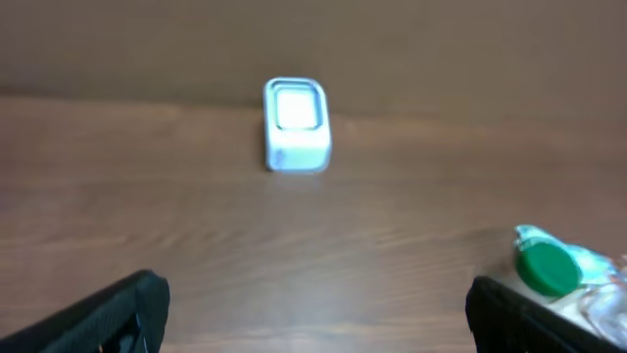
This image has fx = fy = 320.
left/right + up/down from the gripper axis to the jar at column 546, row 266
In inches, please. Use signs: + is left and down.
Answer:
-10.4, 7.0
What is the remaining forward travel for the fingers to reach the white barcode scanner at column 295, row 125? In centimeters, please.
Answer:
38.0
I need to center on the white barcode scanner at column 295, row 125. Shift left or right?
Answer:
left
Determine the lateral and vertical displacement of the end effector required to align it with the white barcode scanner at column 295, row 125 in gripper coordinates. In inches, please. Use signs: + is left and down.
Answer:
1.1, 2.5
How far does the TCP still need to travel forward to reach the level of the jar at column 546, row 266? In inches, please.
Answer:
8.2
